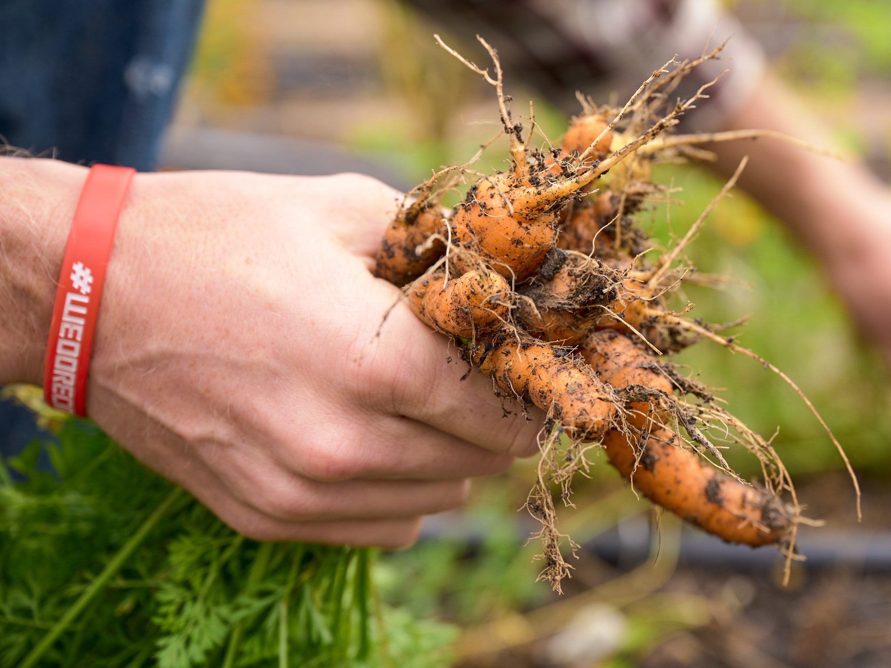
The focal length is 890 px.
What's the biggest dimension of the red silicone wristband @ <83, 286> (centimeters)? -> 6.6 centimeters
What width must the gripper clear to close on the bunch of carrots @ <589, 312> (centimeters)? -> 10.9 centimeters
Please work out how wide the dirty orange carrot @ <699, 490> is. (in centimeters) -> 1.8 centimeters
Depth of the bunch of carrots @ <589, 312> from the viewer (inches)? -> 9.3 inches
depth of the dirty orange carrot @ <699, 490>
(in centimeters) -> 26.3 centimeters
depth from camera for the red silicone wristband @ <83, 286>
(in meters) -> 0.232 meters
